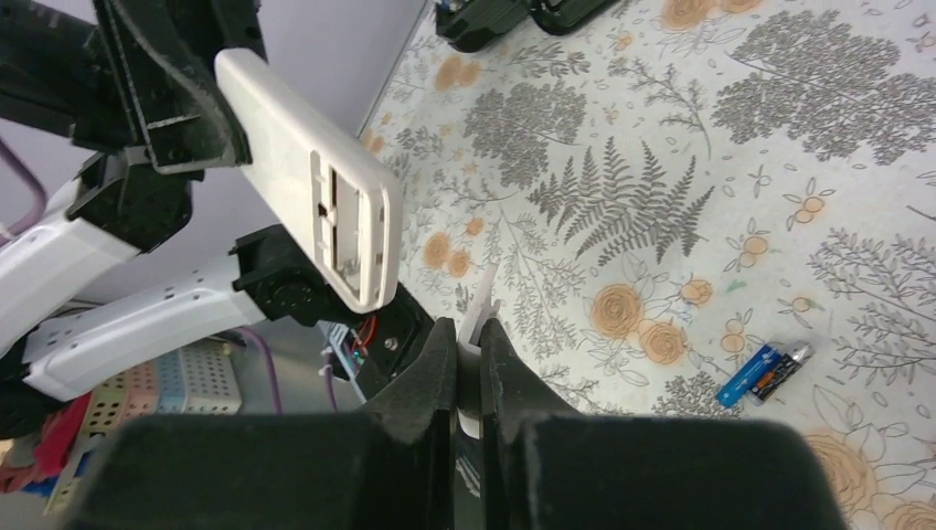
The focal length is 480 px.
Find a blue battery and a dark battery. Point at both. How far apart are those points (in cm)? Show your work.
Blue battery: pixel (765, 359), depth ≈ 26.3 cm
Dark battery: pixel (797, 353), depth ≈ 25.9 cm
Gap across the image ≈ 1.6 cm
Depth gap = 26.3 - 25.9 = 0.4 cm
Straight-line distance = sqrt(gap across the image^2 + depth gap^2) = sqrt(1.6^2 + 0.4^2) = 1.6 cm
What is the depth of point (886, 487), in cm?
22.5
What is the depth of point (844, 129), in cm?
26.9
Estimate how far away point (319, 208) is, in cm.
16.4
